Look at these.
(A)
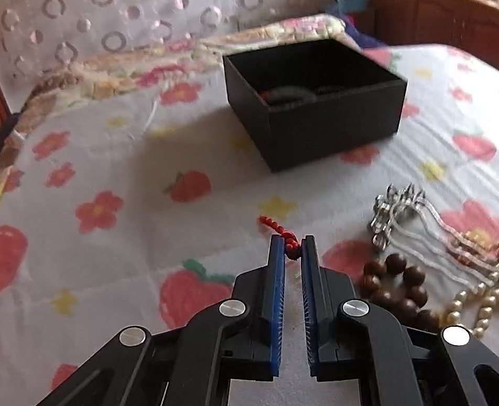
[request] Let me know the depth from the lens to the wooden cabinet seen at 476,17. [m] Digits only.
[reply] 1.008
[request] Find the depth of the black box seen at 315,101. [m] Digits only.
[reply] 0.215
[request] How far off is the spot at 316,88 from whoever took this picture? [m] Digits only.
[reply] 0.334
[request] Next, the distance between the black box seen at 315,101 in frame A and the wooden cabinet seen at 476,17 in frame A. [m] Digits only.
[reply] 1.460
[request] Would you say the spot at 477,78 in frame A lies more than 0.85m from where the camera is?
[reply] nope
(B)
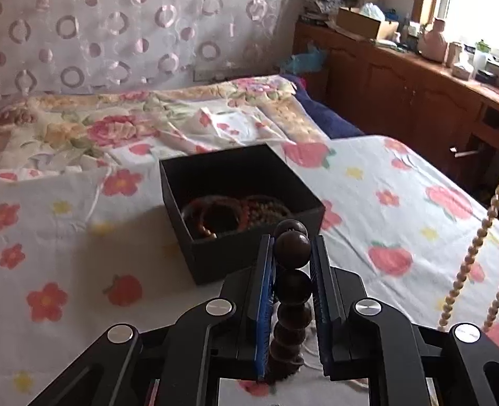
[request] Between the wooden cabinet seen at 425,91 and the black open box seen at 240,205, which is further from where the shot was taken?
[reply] wooden cabinet
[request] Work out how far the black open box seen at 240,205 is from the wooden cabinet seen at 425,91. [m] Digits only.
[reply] 1.402
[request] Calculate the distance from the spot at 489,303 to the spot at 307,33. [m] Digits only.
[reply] 2.174
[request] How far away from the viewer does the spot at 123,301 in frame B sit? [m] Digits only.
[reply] 0.261
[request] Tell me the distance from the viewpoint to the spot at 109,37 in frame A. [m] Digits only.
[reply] 1.701
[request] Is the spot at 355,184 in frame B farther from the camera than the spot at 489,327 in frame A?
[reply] yep
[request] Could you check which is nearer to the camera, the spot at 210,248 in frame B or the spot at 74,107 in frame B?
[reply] spot at 210,248 in frame B
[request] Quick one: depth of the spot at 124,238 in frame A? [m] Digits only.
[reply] 0.222
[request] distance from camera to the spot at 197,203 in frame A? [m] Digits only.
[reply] 0.240
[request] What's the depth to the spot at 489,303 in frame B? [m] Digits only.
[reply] 0.261
